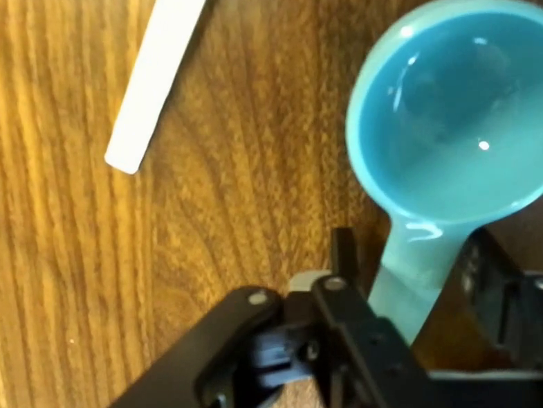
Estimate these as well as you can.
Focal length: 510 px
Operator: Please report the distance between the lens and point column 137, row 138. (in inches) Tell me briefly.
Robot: Looking through the camera, point column 137, row 138 is about 6.7 in away.
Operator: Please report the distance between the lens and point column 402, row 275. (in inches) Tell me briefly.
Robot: Looking through the camera, point column 402, row 275 is about 6.4 in away.
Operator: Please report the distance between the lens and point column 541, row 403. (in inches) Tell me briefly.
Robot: Looking through the camera, point column 541, row 403 is about 3.4 in away.
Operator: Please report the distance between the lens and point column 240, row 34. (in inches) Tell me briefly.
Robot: Looking through the camera, point column 240, row 34 is about 6.1 in away.
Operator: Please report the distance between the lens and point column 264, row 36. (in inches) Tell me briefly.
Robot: Looking through the camera, point column 264, row 36 is about 6.1 in away.
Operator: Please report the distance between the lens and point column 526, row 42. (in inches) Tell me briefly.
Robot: Looking through the camera, point column 526, row 42 is about 4.9 in away.
